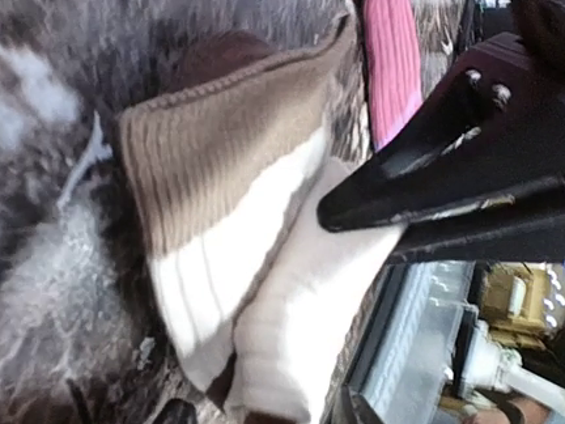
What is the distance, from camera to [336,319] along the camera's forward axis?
0.116 meters

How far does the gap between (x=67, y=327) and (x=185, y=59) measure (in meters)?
0.061

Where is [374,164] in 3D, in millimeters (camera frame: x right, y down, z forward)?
(27, -14, 128)

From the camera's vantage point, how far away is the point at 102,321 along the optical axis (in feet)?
0.273

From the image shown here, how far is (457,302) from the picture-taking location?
619 mm

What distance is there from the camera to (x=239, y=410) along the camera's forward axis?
102 mm

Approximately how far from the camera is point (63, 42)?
66mm

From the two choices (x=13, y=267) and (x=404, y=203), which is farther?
(x=404, y=203)

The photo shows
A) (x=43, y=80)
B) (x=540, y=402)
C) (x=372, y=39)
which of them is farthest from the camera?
(x=540, y=402)

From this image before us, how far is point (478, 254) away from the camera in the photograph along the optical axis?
0.115 m

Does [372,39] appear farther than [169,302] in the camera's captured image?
Yes

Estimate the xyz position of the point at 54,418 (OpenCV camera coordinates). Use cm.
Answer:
(-4.4, 4.1, 7.4)

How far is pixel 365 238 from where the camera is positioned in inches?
4.79

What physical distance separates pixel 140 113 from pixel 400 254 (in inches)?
3.18

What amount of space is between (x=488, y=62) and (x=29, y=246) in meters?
0.128

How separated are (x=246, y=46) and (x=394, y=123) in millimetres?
126

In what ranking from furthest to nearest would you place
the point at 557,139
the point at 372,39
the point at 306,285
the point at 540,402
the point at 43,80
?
the point at 540,402 > the point at 372,39 > the point at 306,285 > the point at 557,139 > the point at 43,80

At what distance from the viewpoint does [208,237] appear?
98mm

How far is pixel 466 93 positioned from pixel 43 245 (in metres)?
0.121

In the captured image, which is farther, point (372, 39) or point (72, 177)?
point (372, 39)

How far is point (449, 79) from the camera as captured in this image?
131 mm

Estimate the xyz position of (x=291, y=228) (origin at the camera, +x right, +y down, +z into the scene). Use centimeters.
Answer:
(0.2, 0.5, 12.7)

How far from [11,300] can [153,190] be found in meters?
0.034
